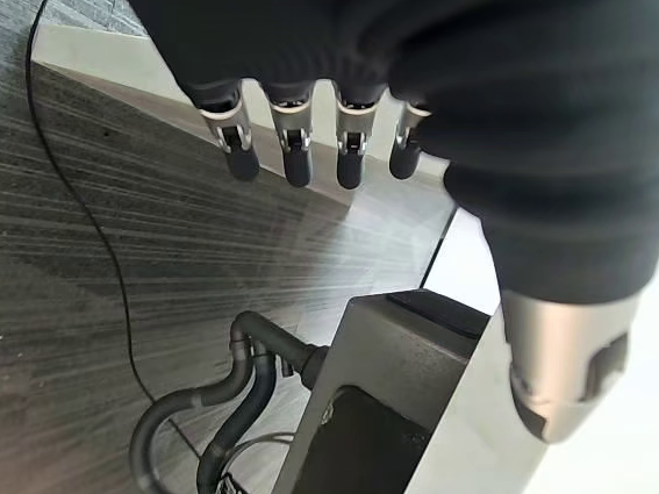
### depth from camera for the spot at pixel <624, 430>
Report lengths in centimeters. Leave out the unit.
19.7

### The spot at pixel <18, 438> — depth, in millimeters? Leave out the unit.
759

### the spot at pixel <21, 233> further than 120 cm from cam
no

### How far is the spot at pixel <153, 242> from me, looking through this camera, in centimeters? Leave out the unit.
84.2

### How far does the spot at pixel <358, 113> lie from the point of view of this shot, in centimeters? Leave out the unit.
13.5

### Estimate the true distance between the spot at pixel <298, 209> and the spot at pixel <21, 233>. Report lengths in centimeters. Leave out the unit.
69.7

